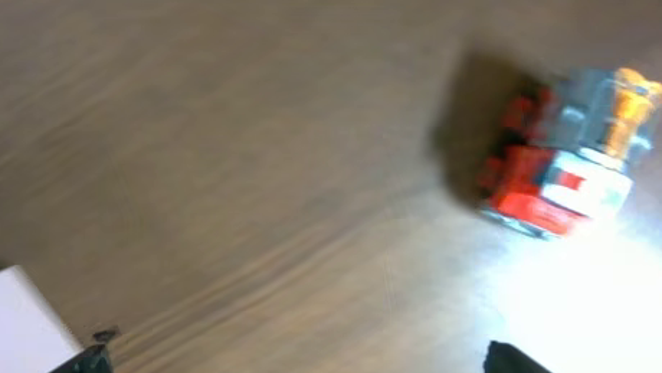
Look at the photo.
What's the distance from my viewpoint to point [307, 123]? I need it in cm. Tell me briefly.

32.1 centimetres.

Would you say point [212, 91] or point [646, 347] is farther from the camera? Tell me briefly.

Point [646, 347] is farther.

Point [399, 69] is how far from the camera? I need it in cm. Tell me briefly.

Close to 32.6 centimetres.

Work out how far point [399, 69] is from point [602, 221]. I need it in cm. Tell me briefly.

18.2 centimetres

What is the Euclidean distance between point [212, 91] and point [646, 347]? I need it in cm. Tell me briefly.

Around 36.5 centimetres.

